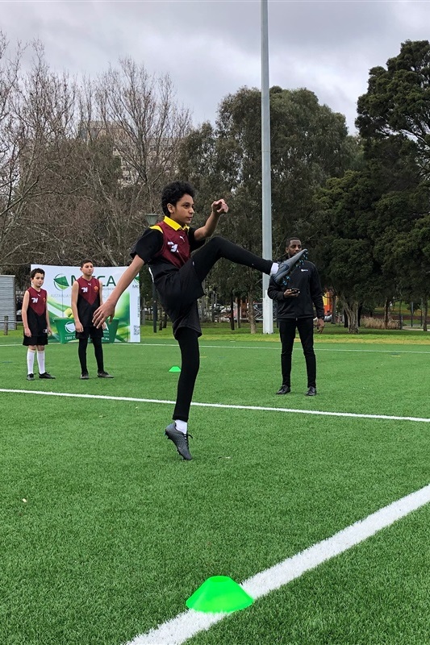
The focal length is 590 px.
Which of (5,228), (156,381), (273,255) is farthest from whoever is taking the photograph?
(273,255)

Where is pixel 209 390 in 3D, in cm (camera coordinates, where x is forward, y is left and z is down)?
(819, 8, 95)

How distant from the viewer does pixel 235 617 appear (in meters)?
2.12

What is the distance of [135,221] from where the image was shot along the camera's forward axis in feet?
110

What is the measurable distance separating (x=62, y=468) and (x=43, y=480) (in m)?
0.29

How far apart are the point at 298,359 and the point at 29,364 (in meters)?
5.81

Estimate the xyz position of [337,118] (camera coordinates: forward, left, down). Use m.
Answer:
(41.09, -8.56, -14.27)

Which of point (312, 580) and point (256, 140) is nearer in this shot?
point (312, 580)

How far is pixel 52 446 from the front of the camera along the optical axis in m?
4.85

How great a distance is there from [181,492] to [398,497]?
4.20 feet

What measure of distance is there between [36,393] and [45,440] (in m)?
3.08

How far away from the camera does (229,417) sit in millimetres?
6117

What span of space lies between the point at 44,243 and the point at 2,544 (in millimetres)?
30925

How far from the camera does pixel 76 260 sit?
113 ft

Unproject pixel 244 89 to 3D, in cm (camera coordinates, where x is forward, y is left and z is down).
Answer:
(3219, -159, -1272)

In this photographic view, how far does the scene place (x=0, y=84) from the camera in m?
26.2

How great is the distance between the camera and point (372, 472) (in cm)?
398

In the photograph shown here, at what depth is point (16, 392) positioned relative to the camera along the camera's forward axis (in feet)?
26.8

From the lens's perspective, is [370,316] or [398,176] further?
[370,316]

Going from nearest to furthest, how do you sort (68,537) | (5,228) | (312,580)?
(312,580)
(68,537)
(5,228)

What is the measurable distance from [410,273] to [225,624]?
28646 millimetres

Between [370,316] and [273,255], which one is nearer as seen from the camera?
[273,255]

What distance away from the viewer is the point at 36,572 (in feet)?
8.23
